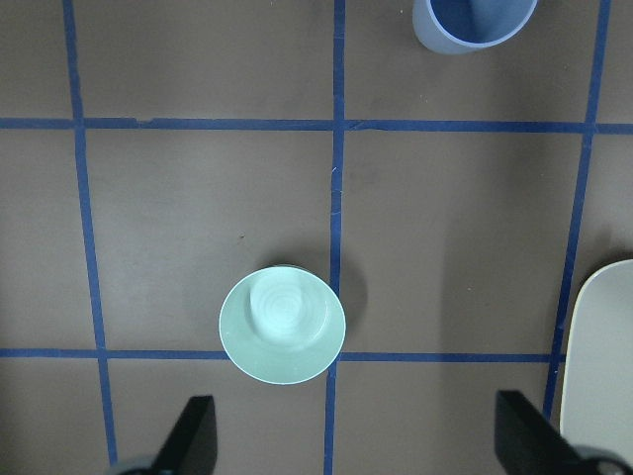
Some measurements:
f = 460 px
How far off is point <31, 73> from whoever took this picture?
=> about 423 mm
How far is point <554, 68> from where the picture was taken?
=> about 421 mm
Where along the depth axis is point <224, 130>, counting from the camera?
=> about 435 mm
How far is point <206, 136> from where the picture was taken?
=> about 436 mm
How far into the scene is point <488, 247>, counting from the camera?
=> about 461 mm
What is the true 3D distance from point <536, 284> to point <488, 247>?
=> about 66 mm
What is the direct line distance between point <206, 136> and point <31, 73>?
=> about 169 mm
